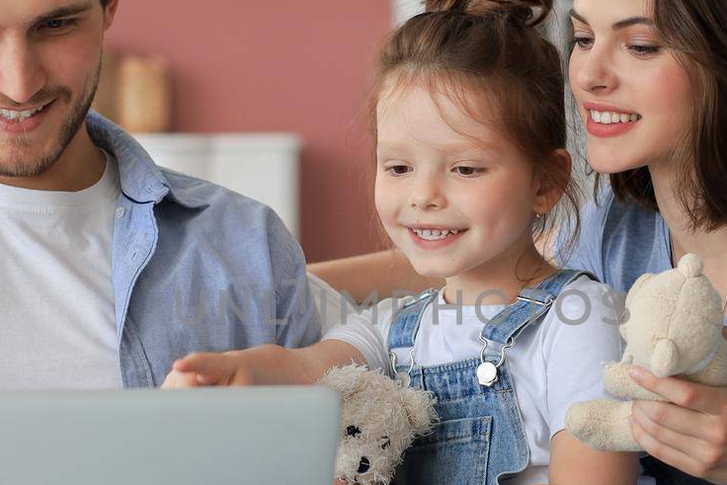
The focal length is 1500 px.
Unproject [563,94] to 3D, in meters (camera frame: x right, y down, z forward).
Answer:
(0.21, -0.16, 1.57)

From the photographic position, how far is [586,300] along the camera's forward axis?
4.81 feet

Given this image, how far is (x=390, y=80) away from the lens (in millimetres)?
1539

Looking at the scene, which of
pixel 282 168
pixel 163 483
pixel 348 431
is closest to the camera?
pixel 163 483

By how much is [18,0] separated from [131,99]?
284 cm

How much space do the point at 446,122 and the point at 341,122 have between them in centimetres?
311

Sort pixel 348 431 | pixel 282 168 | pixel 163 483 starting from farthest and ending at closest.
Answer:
pixel 282 168, pixel 348 431, pixel 163 483

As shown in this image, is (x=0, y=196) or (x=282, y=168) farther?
(x=282, y=168)

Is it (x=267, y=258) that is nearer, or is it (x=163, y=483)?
(x=163, y=483)

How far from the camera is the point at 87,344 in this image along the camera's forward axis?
1526 millimetres

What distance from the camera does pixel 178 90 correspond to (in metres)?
4.52

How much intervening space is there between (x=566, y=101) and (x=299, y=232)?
297cm

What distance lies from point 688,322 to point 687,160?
382 millimetres

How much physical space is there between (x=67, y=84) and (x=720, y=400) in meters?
0.74

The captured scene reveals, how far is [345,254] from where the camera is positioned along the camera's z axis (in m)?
4.62

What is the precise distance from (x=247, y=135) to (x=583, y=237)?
278 centimetres

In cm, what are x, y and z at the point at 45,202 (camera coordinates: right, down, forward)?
(-33, -4, 159)

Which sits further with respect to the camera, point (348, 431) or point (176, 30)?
point (176, 30)

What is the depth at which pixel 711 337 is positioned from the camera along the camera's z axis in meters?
1.20

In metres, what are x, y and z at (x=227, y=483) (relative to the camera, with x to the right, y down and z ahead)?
(-0.09, 0.15, 0.95)

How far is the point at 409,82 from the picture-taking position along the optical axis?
151cm

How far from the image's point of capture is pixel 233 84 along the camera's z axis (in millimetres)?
4549

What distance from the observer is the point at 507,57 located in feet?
4.97
